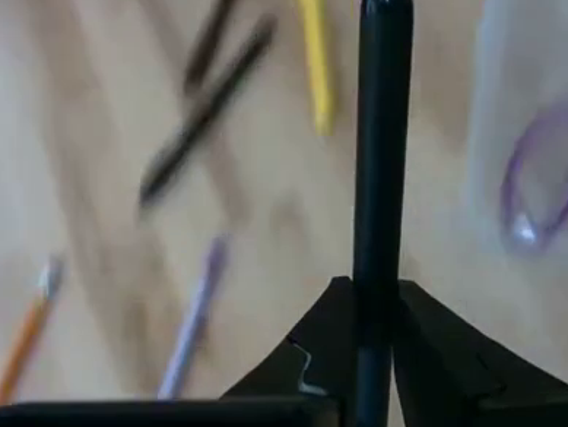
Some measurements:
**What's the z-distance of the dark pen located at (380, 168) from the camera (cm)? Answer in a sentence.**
The distance between the camera and the dark pen located at (380, 168) comes out to 8.9 cm.

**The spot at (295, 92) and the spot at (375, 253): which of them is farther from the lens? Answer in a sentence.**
Of the spot at (295, 92) and the spot at (375, 253), the one farther from the camera is the spot at (295, 92).

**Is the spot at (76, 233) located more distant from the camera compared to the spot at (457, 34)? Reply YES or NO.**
YES.

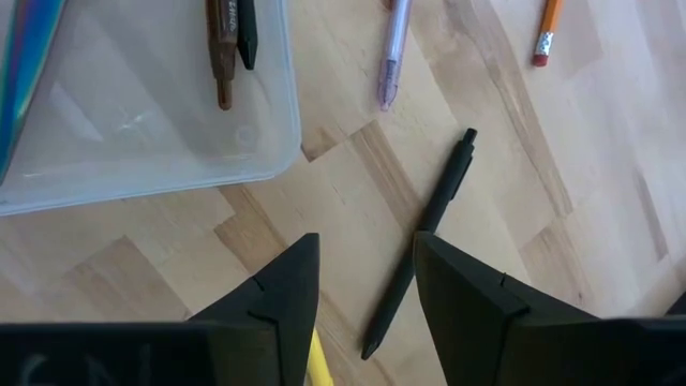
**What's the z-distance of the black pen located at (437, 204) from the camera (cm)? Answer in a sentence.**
The distance between the camera and the black pen located at (437, 204) comes out to 20.4 cm.

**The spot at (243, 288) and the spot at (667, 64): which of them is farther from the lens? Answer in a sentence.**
Of the spot at (243, 288) and the spot at (667, 64), the one farther from the camera is the spot at (667, 64).

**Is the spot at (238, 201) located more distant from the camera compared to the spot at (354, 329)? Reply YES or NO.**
NO.

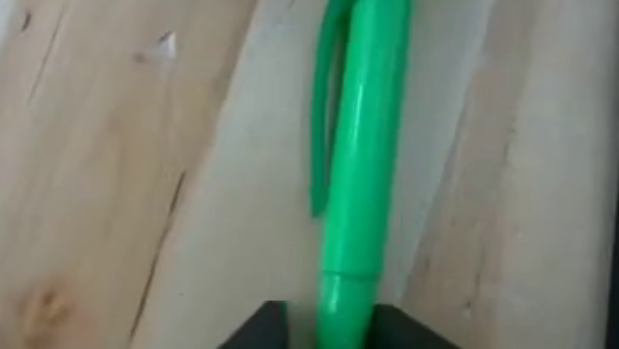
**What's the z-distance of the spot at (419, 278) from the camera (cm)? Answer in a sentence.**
The distance between the camera and the spot at (419, 278) comes out to 11.1 cm.

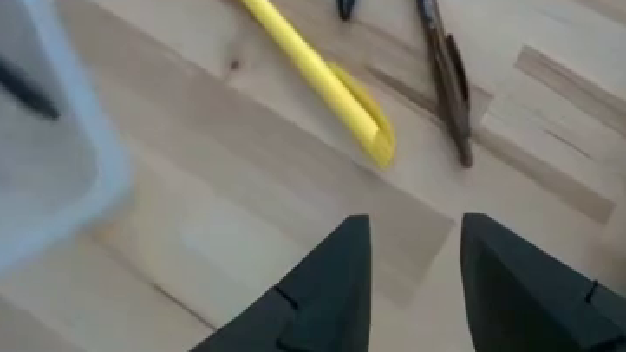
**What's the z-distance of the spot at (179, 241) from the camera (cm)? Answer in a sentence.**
The distance between the camera and the spot at (179, 241) comes out to 27.4 cm.

